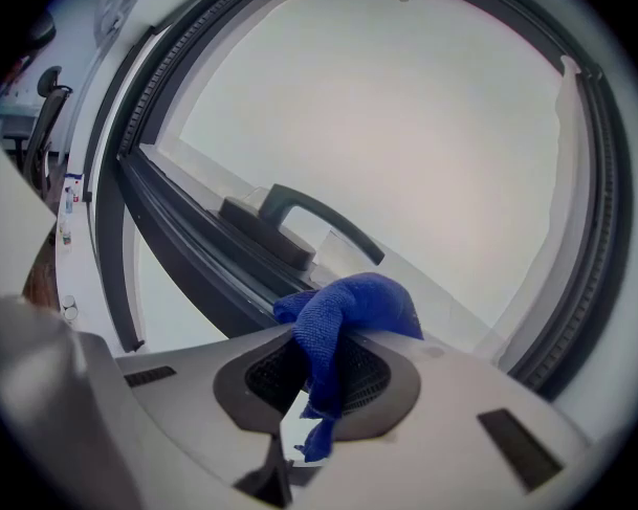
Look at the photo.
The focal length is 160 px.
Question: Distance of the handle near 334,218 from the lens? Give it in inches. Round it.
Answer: 5 in

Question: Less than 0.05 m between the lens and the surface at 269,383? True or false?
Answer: false

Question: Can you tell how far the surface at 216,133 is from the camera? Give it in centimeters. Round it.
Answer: 18 cm

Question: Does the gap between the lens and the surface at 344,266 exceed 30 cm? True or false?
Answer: false

